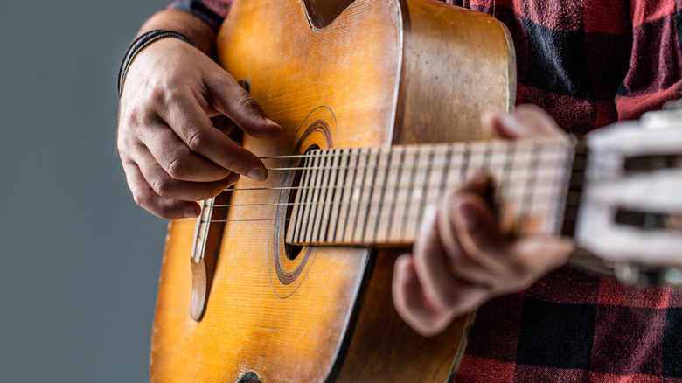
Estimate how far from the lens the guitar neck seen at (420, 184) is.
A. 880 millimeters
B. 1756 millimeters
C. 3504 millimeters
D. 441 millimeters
A
